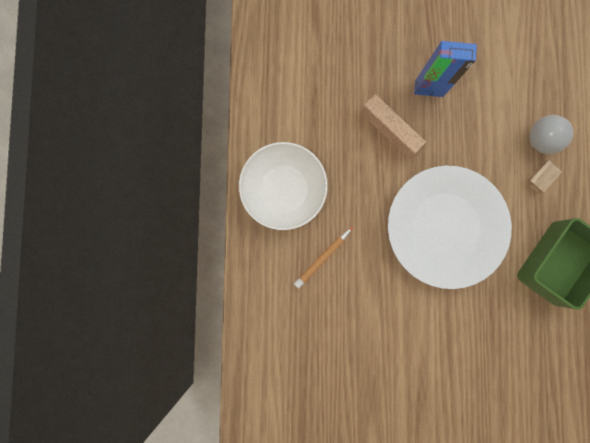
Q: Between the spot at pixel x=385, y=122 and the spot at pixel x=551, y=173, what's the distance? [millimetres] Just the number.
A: 261
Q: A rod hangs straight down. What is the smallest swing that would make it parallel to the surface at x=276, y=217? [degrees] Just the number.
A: 48
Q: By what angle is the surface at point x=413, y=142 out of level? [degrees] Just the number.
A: 1
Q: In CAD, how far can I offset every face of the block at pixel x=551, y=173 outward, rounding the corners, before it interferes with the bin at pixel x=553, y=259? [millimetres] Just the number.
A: 47
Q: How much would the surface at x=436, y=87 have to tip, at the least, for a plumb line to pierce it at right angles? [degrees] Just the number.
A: 90
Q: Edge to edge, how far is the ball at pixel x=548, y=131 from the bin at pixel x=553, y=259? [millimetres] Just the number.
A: 98
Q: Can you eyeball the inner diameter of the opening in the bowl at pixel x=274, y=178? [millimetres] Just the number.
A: 123
